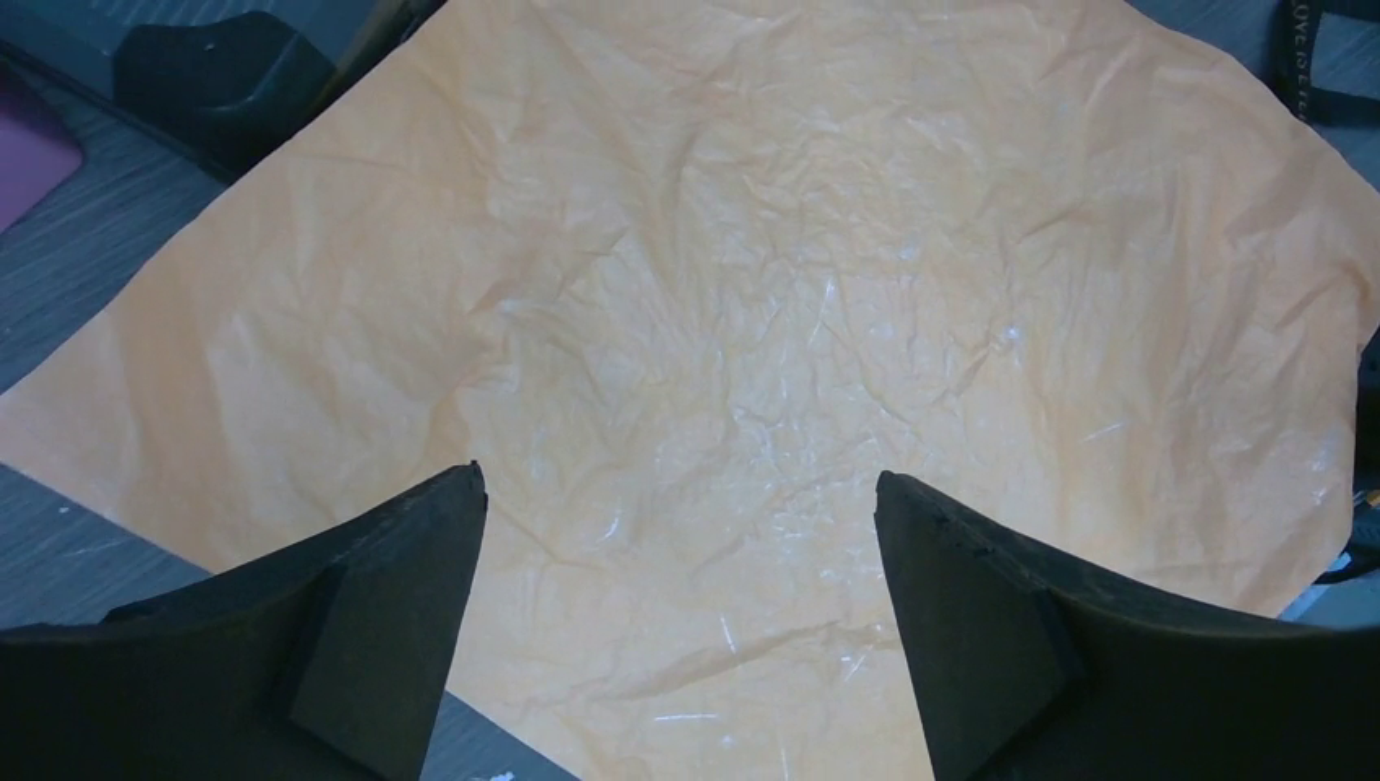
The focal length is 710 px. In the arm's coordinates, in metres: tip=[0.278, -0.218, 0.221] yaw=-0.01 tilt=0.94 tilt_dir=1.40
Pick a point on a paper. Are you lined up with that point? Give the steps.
Paper: at (702, 259)
Spot straight below the gripper: (593, 448)
Gap right in the image ≈ 0.054 m
Gap up in the image ≈ 0.096 m
Image right, in the arm's axes = (cos(yaw), sin(yaw)) = (cos(-0.01), sin(-0.01)) = (1.000, -0.010)
Image up, in the arm's axes = (-sin(yaw), cos(yaw)) = (0.010, 1.000)
Move = gap right × image right + gap up × image up = 0.054 × (1.000, -0.010) + 0.096 × (0.010, 1.000) = (0.055, 0.095) m
New position = tip + move = (0.278, -0.218) + (0.055, 0.095) = (0.333, -0.123) m
Distance to move = √(0.055² + 0.095²) = 0.110 m
Lined up (within 0.02 m)? 0.110 ≥ 0.02, so no
